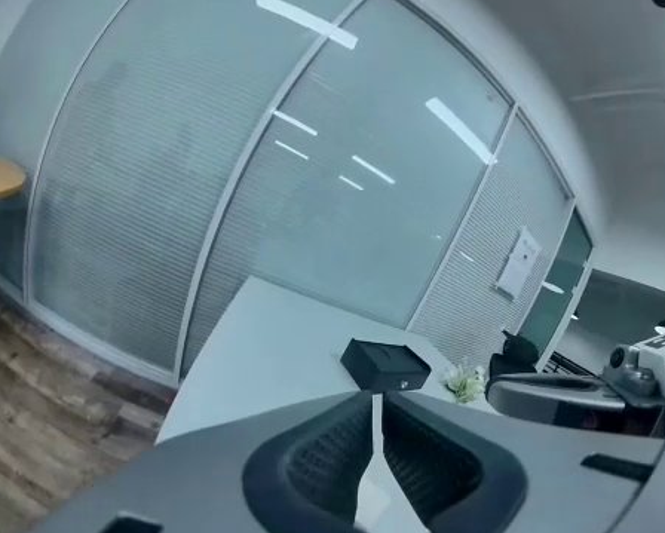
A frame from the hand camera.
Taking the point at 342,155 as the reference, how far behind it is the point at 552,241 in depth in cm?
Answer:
51 cm
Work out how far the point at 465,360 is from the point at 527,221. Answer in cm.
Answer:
127 cm
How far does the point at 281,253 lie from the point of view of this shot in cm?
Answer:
107 cm
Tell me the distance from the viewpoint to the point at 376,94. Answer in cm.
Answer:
99 cm
